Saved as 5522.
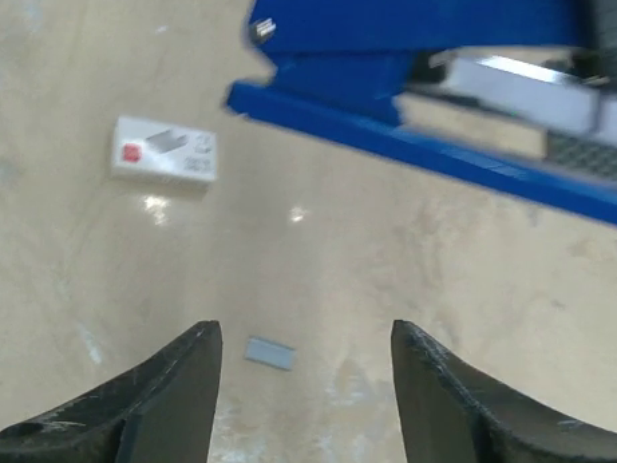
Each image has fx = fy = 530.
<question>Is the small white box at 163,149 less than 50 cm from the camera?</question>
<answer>Yes.</answer>
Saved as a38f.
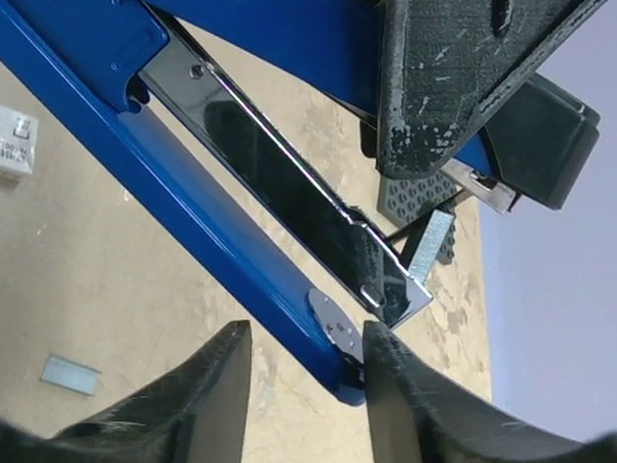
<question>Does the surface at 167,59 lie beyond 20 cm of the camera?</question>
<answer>No.</answer>
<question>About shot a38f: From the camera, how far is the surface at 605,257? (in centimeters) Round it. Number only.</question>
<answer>59</answer>
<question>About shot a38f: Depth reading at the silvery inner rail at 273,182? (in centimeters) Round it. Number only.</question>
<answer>13</answer>
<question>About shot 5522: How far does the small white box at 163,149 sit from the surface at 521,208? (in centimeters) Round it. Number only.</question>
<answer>30</answer>
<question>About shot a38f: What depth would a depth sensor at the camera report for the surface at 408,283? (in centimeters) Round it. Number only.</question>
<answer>14</answer>
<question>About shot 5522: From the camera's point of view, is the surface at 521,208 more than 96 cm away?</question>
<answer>No.</answer>
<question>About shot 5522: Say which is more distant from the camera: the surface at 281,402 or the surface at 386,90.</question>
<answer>surface at 281,402</answer>
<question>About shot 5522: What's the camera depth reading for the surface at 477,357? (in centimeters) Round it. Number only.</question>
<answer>36</answer>
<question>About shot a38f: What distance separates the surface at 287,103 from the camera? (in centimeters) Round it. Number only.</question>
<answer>43</answer>
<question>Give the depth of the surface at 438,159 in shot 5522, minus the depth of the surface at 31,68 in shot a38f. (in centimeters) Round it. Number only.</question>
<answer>3</answer>
